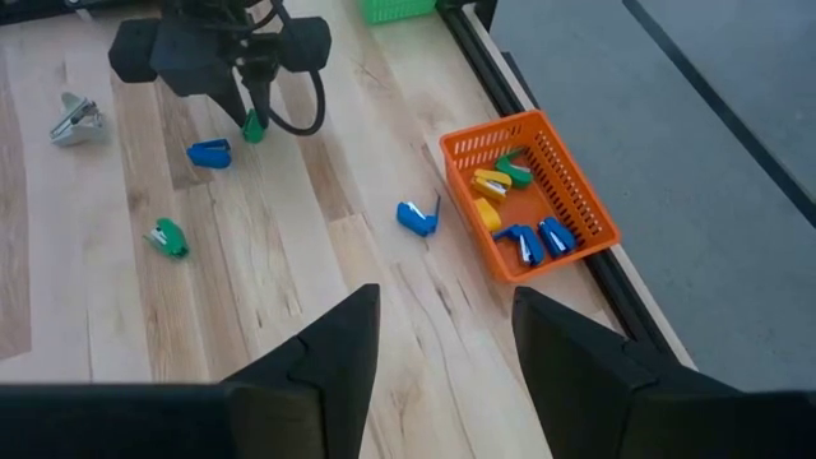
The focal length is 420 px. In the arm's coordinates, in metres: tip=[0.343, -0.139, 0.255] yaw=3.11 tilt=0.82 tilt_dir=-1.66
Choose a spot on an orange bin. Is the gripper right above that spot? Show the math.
Orange bin: at (559, 196)
Where the gripper would land: (399, 391)
Error right in the image ≈ 0.155 m
Error up in the image ≈ 0.182 m
Image right, in the arm's axes = (cos(yaw), sin(yaw)) = (cos(3.11), sin(3.11)) = (-1.000, 0.032)
Image up, in the arm's axes = (-sin(yaw), cos(yaw)) = (-0.032, -1.000)
Move = error right × image right + error up × image up = 0.155 × (-1.000, 0.032) + 0.182 × (-0.032, -1.000) = (-0.161, -0.177) m
Goal = tip + move = (0.343, -0.139) + (-0.161, -0.177) = (0.182, -0.316) m
Distance to move = √((-0.161)² + (-0.177)²) = 0.239 m
Lined up (within 0.02 m)? 0.239 ≥ 0.02, so no
